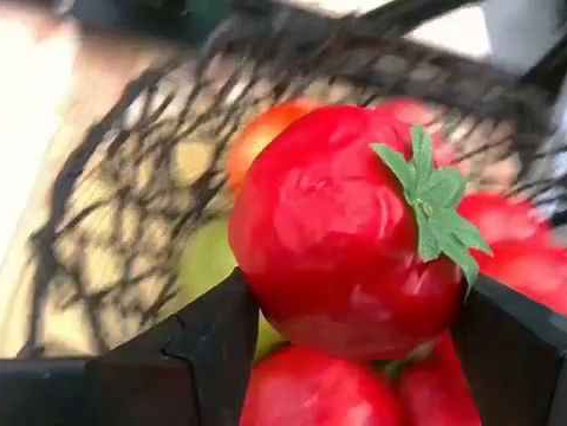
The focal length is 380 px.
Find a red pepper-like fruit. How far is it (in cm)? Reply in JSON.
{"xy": [340, 231], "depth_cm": 7.9}
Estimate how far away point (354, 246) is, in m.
0.079
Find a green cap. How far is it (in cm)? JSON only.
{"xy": [432, 194], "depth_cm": 8.5}
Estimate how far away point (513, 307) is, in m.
0.077
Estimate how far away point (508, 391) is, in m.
0.075
